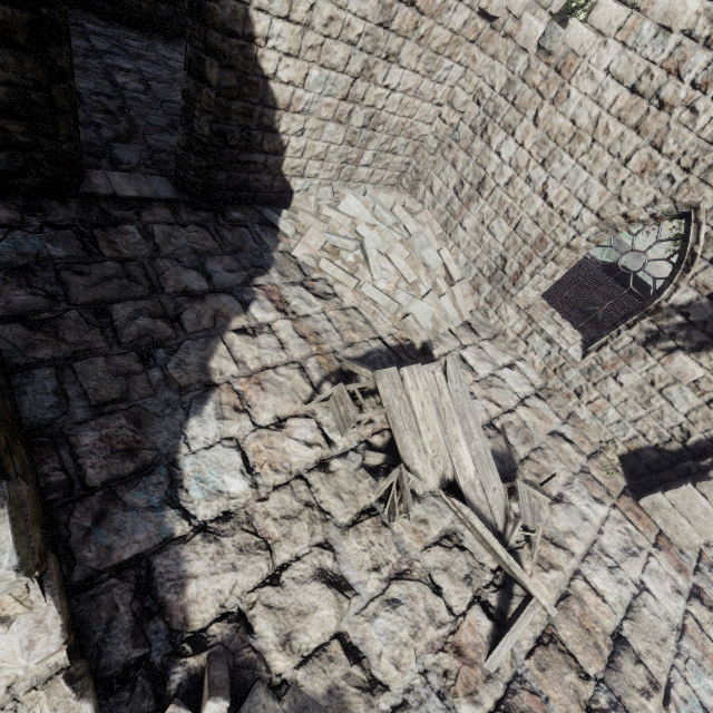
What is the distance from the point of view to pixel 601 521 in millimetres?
6375

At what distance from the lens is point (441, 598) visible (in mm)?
4461

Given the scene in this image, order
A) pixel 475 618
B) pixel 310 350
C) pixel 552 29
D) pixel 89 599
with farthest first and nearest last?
1. pixel 552 29
2. pixel 310 350
3. pixel 475 618
4. pixel 89 599

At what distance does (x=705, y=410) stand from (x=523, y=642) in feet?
17.8

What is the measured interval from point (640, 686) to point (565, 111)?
9544 mm

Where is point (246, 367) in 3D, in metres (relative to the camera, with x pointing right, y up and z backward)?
(-1.65, -0.16, -5.38)

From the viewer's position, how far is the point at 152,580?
11.4 ft

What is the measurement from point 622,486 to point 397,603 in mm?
5763

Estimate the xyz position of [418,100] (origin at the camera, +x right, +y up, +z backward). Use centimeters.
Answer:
(139, 575, -802)

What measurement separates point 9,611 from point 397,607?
3.57 meters

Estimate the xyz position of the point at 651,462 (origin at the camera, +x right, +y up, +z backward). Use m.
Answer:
(6.09, -2.20, -7.37)

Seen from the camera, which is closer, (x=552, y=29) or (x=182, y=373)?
(x=182, y=373)

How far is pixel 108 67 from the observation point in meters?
9.09

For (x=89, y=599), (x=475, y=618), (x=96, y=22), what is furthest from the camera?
(x=96, y=22)

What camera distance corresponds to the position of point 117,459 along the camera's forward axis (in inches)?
156

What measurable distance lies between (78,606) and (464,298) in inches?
341

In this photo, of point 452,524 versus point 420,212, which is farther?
point 420,212

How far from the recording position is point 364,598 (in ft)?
13.5

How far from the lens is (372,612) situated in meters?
4.06

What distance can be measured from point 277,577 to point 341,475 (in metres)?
1.45

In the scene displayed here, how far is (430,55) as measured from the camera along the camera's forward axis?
23.9 feet

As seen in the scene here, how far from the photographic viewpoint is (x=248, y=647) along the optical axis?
3.45 m

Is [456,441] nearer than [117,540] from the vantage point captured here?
No
